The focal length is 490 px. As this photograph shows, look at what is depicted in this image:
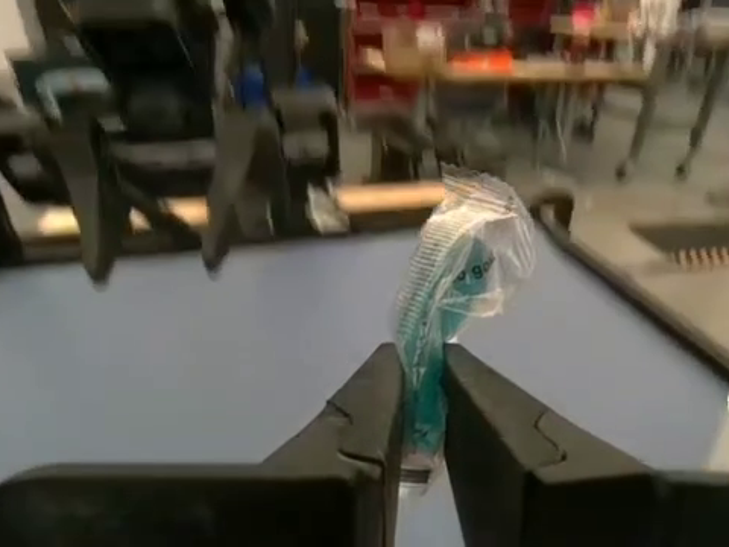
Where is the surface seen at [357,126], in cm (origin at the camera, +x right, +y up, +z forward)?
(-4.6, 105.0, 354.0)

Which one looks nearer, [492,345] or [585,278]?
[492,345]

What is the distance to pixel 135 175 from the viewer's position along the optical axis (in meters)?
0.277

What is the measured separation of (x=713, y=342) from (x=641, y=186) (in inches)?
130.25

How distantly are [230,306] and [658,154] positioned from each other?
4.160 meters

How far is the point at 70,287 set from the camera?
0.575 meters

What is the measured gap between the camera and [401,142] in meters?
2.408

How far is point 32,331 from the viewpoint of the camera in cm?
50.1

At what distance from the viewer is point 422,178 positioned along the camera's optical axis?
2.349 m

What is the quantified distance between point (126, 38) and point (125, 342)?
1.102 ft

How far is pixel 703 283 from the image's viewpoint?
2.214 m

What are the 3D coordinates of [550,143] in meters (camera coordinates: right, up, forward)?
(1.505, 1.048, 3.938)

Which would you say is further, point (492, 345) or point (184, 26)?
point (492, 345)

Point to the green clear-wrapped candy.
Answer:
(451, 274)

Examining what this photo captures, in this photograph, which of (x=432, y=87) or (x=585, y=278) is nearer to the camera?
(x=585, y=278)

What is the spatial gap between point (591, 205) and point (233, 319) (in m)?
2.983

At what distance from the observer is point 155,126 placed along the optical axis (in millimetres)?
259

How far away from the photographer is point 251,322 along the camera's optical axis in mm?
522
